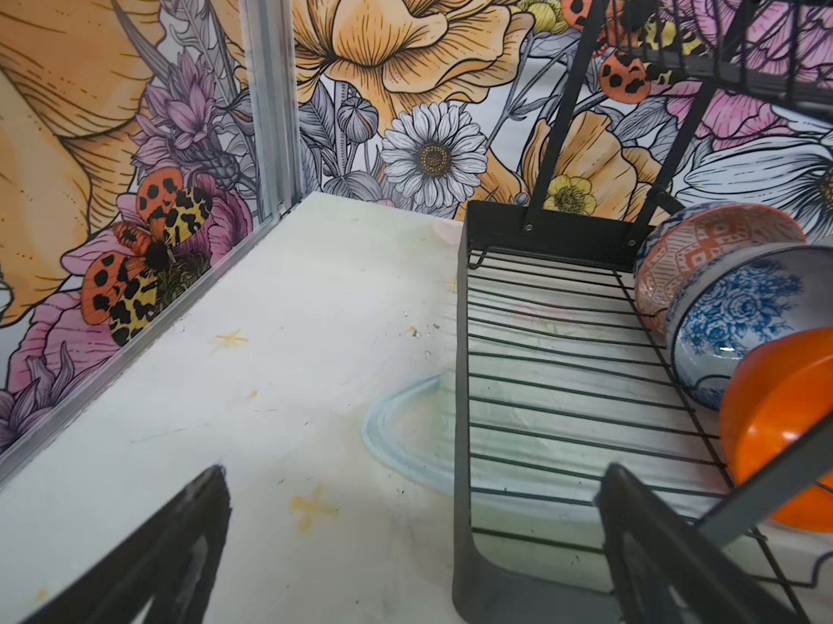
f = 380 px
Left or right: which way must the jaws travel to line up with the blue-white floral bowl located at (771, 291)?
Right
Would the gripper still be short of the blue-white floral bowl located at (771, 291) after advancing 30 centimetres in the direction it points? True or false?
False
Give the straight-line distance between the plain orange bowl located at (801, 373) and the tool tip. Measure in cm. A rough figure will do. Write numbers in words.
Twenty centimetres
